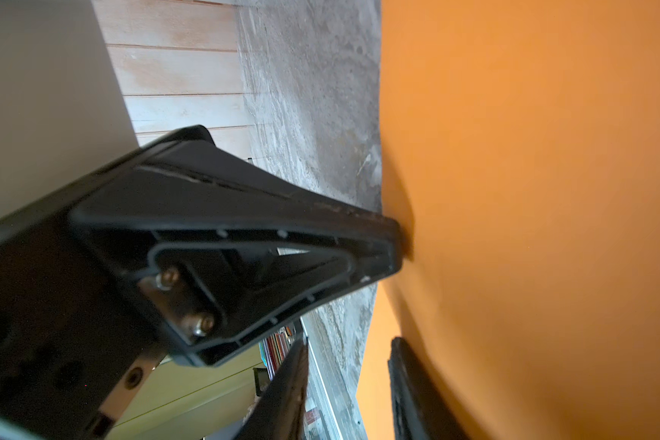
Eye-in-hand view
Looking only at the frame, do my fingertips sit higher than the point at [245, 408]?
Yes.
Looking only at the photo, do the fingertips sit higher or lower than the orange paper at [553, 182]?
Lower.
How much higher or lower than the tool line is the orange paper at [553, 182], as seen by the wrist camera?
Up by 7.2 cm.
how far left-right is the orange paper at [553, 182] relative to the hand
Right by 3.4 cm.
